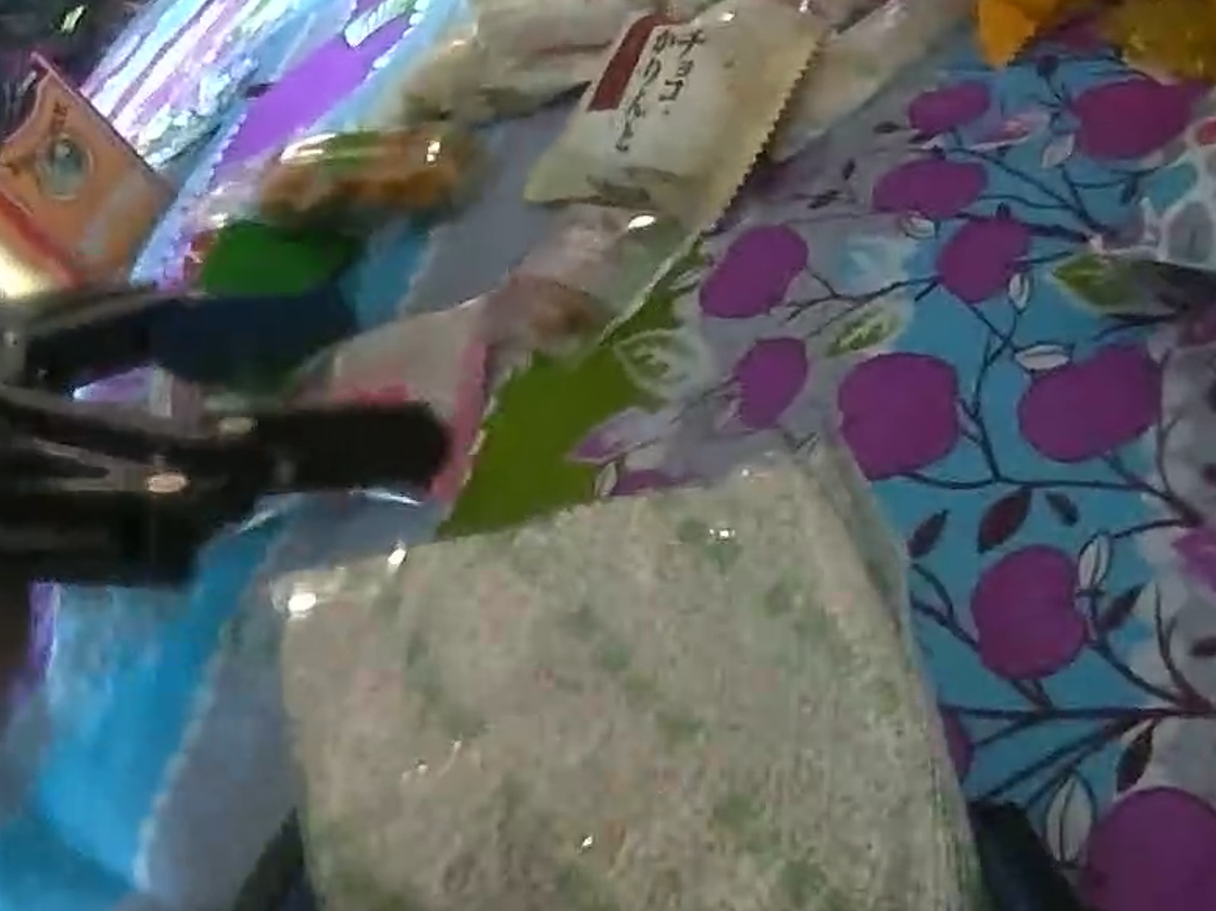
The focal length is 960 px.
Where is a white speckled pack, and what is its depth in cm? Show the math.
Position in the image: (622, 782)
Opposite edges: (300, 829), (932, 694)
Size in pixels = sqrt((932 - 300)^2 + (829 - 694)^2) = 646 px
Physical size ≈ 7.2 cm
Distance from the camera = focal length * physical size / size in pixels = 960 * 7.2 / 646 = 10.7 cm
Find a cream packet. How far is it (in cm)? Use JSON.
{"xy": [671, 110], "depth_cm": 20.1}
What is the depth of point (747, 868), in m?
0.097
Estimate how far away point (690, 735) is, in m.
0.104
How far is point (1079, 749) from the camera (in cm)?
11.5
